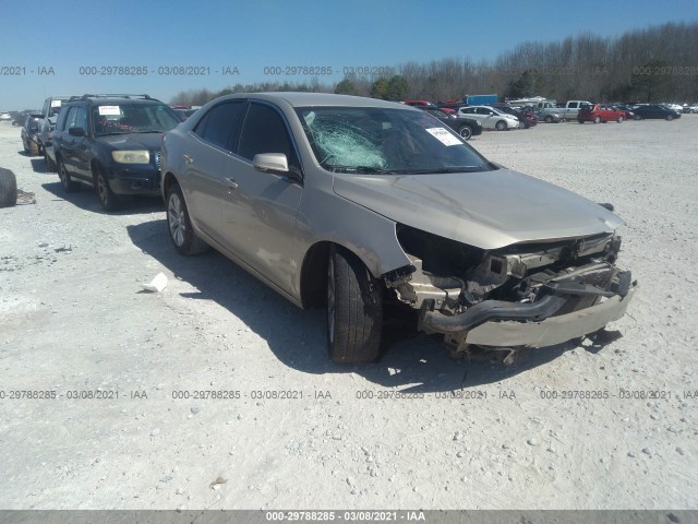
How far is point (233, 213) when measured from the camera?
4.66m

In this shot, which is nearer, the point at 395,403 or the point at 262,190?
the point at 395,403

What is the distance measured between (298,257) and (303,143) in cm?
85

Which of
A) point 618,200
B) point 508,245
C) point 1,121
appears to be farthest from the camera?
point 1,121

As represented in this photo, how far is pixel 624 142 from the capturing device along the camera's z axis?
921 inches

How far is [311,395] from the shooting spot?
11.3 ft

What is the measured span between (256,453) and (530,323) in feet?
5.33

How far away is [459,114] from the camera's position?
127 feet

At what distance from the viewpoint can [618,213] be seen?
7.83 meters

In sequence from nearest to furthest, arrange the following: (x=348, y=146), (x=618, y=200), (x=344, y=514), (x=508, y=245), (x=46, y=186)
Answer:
(x=344, y=514)
(x=508, y=245)
(x=348, y=146)
(x=618, y=200)
(x=46, y=186)

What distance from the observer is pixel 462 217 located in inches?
127

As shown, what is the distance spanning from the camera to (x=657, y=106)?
49.8 metres

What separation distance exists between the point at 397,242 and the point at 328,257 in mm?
736

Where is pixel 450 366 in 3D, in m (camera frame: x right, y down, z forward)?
(0.69, 0.70, 3.79)

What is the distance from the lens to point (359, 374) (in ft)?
12.1

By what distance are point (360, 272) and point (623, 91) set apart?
273 feet

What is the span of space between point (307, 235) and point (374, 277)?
605 mm

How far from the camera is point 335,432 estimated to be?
3.09 metres

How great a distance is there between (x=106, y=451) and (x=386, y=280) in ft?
5.76

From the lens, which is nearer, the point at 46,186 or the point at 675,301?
the point at 675,301

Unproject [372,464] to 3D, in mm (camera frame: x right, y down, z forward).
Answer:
(118, 1015, 2822)

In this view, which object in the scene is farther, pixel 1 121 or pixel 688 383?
pixel 1 121

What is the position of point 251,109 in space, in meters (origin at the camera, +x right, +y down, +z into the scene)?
(-0.85, -1.32, 4.89)
